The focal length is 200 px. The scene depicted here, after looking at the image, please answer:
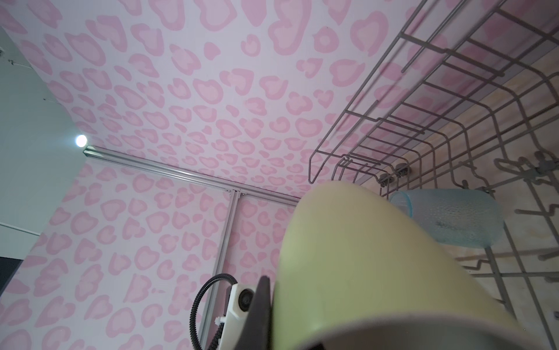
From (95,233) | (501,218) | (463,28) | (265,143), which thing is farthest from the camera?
(95,233)

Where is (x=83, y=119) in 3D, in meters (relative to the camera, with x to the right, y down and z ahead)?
(-0.616, -0.170, 0.618)

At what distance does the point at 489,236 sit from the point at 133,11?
659 millimetres

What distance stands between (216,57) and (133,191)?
23.31 inches

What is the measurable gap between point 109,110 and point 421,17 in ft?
2.526

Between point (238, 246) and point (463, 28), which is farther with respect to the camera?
point (238, 246)

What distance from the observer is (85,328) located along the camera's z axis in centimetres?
54.8

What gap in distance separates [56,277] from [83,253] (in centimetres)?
7.7

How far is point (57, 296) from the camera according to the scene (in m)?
0.560

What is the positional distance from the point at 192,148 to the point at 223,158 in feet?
0.347

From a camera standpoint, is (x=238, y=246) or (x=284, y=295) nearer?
(x=284, y=295)

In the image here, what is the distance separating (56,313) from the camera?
0.545 m

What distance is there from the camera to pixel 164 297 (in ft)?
2.052

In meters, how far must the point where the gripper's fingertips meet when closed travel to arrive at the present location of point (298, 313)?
0.036

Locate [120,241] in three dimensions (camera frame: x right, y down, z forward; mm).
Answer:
(-528, 203, 655)

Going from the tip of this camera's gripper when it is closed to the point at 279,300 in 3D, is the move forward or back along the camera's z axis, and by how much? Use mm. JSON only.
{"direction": "back", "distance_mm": 22}

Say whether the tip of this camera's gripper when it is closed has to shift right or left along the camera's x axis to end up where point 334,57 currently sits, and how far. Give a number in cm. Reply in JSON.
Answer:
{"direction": "right", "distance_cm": 10.7}

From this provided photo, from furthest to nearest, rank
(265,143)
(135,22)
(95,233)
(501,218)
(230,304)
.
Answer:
(95,233) > (265,143) > (135,22) > (501,218) > (230,304)

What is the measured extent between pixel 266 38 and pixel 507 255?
496 mm

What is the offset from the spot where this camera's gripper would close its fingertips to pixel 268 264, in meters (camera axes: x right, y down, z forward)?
(-0.037, 0.268, 0.664)

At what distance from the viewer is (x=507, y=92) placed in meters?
0.317

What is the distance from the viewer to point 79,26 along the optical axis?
1.284ft

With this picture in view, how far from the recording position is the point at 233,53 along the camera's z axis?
0.394 meters

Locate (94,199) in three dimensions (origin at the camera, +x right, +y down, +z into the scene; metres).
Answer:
(-0.641, 0.076, 0.680)

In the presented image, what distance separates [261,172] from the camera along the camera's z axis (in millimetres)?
740

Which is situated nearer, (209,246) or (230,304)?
(230,304)

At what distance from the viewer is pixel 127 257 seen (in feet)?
2.103
